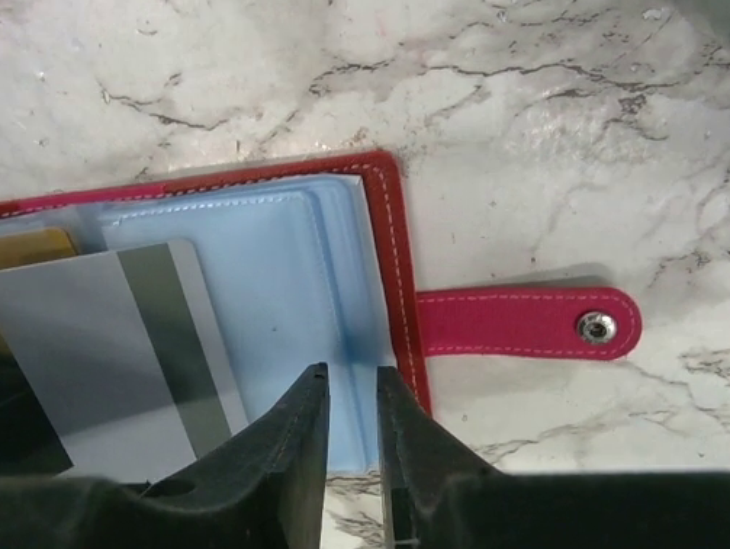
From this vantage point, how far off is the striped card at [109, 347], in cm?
15.6 cm

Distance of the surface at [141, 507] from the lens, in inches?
1.6 in

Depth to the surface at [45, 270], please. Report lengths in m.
0.146 m

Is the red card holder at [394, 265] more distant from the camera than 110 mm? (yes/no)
yes

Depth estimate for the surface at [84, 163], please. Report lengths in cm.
14.7 cm

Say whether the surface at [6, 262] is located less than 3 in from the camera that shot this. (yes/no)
no

